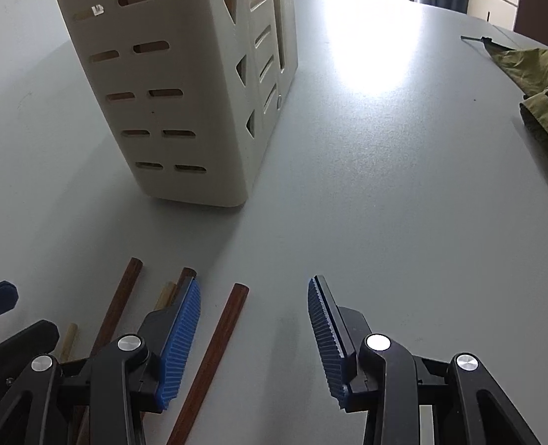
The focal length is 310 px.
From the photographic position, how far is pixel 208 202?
181 mm

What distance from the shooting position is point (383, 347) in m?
0.074

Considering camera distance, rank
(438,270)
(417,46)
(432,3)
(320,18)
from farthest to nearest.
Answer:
(432,3)
(320,18)
(417,46)
(438,270)

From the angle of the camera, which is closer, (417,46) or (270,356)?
(270,356)

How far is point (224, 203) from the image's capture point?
0.590 feet

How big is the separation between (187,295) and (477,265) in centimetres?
15.7

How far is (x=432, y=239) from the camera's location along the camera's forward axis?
163mm

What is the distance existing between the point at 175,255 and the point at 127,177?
89 millimetres

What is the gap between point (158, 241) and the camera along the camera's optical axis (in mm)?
174

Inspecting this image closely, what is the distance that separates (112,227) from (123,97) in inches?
3.58

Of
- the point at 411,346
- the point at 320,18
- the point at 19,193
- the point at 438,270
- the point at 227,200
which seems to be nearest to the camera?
the point at 411,346

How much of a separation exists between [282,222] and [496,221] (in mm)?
146

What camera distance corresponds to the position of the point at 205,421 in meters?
0.112

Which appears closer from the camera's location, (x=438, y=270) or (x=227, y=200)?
(x=438, y=270)

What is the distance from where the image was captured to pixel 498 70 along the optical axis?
12.43 inches

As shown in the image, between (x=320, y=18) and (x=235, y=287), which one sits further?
(x=320, y=18)

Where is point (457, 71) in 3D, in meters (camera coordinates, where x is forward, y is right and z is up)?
(0.301, 0.237, 0.190)

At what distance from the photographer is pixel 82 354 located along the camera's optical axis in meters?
0.130

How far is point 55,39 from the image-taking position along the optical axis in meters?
0.629

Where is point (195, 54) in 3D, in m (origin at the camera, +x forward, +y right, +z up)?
(0.107, -0.031, 0.068)

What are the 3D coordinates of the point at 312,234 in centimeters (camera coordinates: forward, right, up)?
(17.1, 2.2, -0.7)

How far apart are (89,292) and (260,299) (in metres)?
0.102

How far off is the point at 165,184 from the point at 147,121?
47 mm
